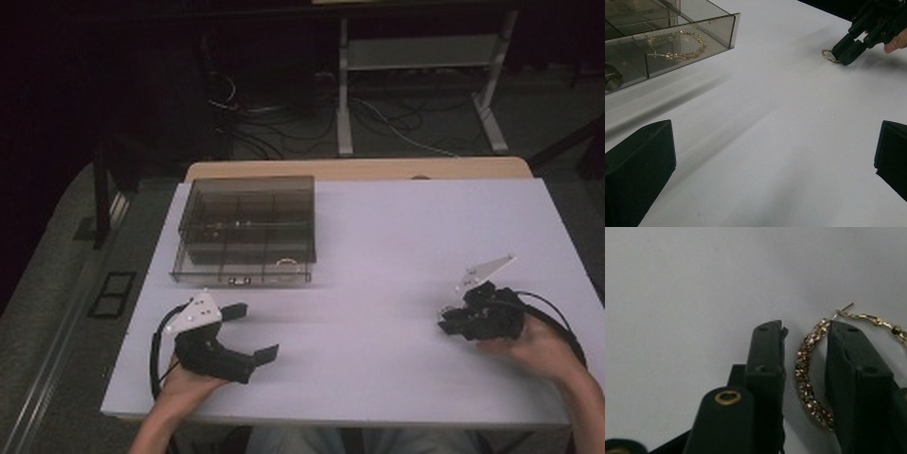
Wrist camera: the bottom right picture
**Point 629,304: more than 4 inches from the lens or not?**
yes

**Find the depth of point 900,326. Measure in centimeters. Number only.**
11.0

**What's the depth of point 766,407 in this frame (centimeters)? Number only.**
7.3

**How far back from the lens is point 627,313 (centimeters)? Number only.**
12.6

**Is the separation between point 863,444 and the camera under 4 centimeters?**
no

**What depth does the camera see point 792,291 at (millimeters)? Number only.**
119

